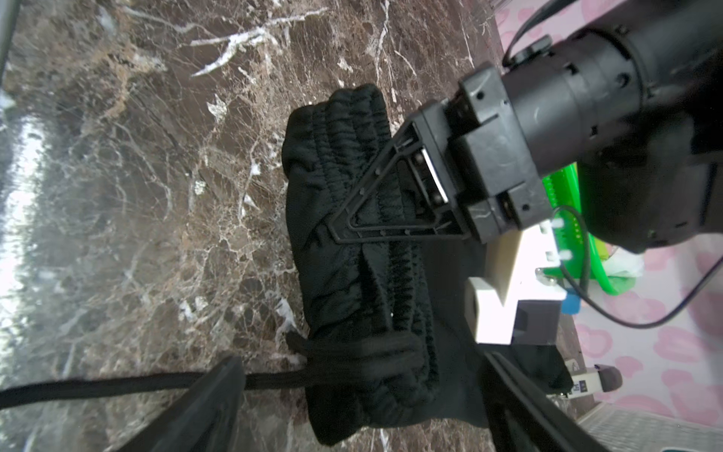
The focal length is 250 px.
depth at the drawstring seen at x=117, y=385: 11.8 cm
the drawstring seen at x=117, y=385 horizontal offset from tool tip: 11.3 cm to the left
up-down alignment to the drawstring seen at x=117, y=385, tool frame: 2.7 cm down
